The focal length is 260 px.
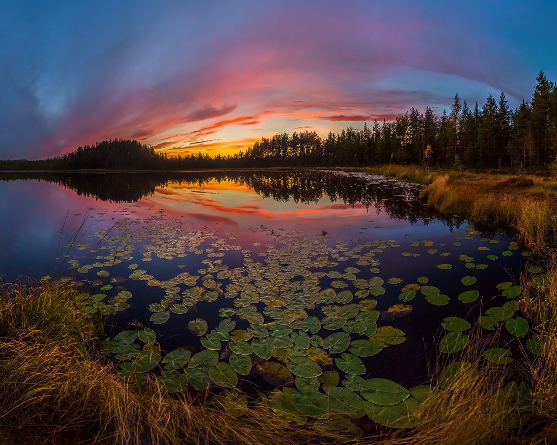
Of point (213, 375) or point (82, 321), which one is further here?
point (82, 321)

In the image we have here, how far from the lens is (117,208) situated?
599 inches

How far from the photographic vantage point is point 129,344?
3527 mm

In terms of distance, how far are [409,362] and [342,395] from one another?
1.15m

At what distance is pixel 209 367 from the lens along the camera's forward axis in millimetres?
2977

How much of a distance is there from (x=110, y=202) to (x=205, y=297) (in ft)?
55.7

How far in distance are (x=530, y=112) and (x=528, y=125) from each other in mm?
7805

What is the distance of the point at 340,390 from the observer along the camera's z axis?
8.61ft

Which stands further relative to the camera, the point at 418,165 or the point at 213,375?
the point at 418,165

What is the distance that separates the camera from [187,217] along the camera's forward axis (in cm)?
1240

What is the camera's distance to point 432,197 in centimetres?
1424

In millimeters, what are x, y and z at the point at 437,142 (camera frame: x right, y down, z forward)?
(37937, -18994, 62438)

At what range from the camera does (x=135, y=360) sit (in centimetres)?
316

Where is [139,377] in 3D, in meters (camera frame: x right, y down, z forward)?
(-1.50, 1.67, 2.83)

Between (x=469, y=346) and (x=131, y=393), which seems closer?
(x=131, y=393)

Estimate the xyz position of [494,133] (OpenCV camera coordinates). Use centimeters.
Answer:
(4682, -1932, 5700)

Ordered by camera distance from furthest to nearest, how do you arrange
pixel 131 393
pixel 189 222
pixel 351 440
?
pixel 189 222, pixel 131 393, pixel 351 440

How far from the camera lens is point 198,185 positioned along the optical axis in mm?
33500

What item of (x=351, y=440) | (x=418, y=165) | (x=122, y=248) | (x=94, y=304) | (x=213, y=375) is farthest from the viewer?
(x=418, y=165)

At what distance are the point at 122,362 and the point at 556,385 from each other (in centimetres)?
434

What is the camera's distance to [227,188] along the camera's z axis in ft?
90.6

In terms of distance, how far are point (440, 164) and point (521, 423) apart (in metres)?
70.2

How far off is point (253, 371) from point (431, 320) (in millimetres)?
2872
